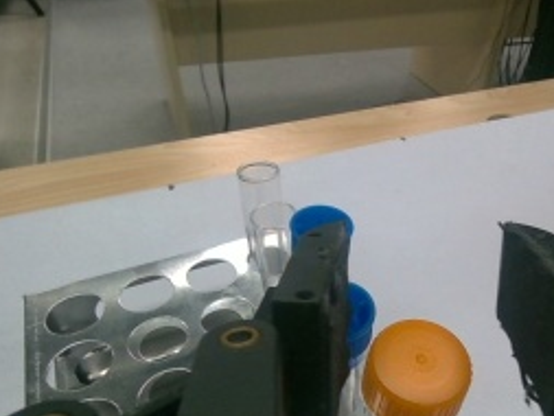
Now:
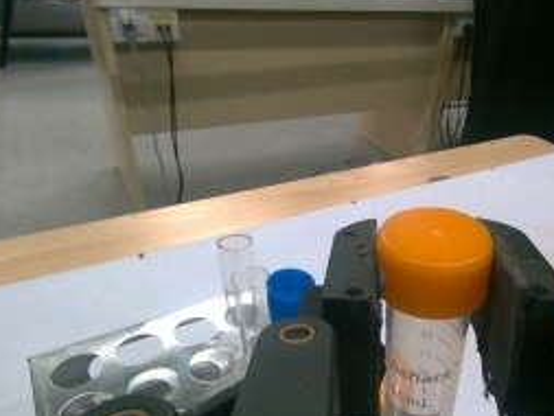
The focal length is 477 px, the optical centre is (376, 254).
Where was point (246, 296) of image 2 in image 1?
[271, 238]
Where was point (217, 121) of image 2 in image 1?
[265, 52]
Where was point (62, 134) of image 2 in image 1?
[113, 64]
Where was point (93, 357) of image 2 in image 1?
[97, 299]
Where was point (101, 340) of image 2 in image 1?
[107, 280]
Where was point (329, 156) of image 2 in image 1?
[379, 94]
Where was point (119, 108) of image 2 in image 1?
[166, 36]
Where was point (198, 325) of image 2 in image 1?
[215, 268]
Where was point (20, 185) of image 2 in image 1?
[74, 114]
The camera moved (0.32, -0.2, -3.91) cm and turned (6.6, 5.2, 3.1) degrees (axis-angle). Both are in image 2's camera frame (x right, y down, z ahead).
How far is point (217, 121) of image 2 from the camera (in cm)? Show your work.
Same point in image 1: (265, 52)
Lens distortion: small
Corrected for the turn = (265, 52) rotated by (-6.6, -5.2, -3.1) degrees = (214, 117)
Parallax in y = 117 − 121 = -4 px, too small to triangulate
Depth ≈ 155.9 cm
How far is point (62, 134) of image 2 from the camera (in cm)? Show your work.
Same point in image 1: (113, 64)
Lens distortion: small
Corrected for the turn = (113, 64) rotated by (-6.6, -5.2, -3.1) degrees = (56, 132)
Parallax in x = 56 − 62 = -6 px, too small to triangulate
Depth ≈ 225.0 cm
